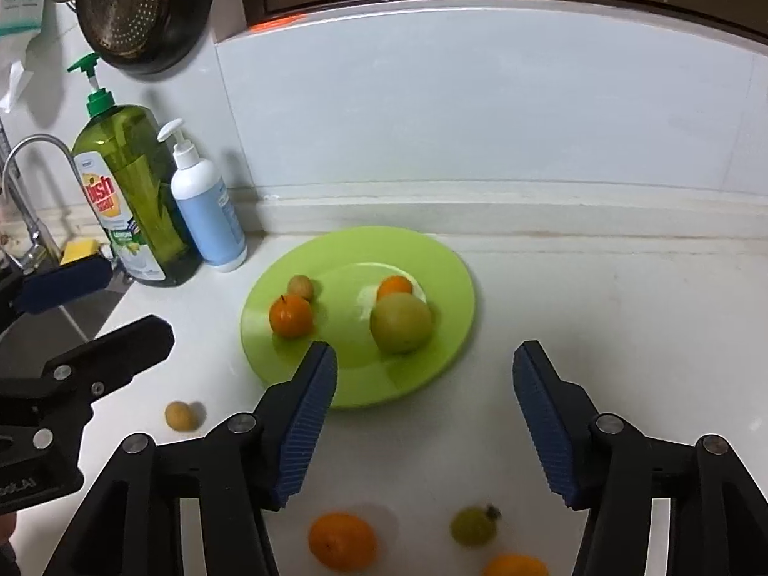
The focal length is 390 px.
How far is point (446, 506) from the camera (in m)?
0.216
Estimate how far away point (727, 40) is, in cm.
27.3
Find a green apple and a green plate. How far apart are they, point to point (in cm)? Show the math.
Green apple: at (400, 318), depth ≈ 29.4 cm
Green plate: at (344, 264), depth ≈ 40.6 cm
Offset across the image ≈ 7.6 cm
Depth offset = 40.6 - 29.4 = 11.2 cm
Distance = sqrt(offset across the image^2 + depth offset^2) = sqrt(7.6^2 + 11.2^2) = 13.5 cm
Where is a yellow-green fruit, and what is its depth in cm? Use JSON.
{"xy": [473, 526], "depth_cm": 18.5}
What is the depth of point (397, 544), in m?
0.196
